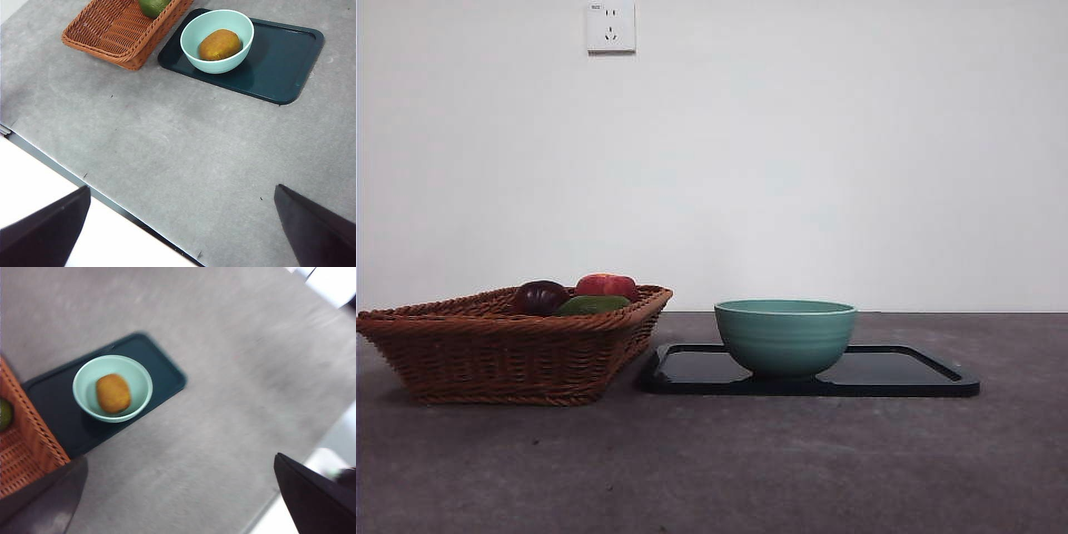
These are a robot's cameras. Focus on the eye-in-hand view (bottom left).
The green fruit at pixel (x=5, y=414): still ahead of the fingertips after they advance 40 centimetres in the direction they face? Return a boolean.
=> false
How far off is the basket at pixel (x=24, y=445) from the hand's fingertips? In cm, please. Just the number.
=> 35.3
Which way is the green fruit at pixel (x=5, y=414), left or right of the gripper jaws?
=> left
